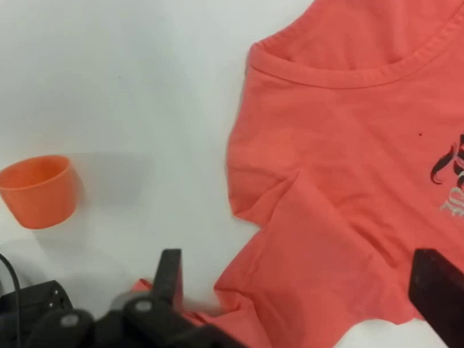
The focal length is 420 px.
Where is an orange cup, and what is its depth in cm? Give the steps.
Position in the image: (38, 201)
Endpoints: (7, 206), (76, 176)
Apparent span = √((76 - 7)² + (206 - 176)²) = 75 px
Real span ≈ 5.4 cm
Depth = focal length · real span / apparent span = 420 · 5.4 / 75 = 30.2 cm
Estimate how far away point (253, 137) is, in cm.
32.8
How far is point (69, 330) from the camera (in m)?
0.103
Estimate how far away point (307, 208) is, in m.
0.332
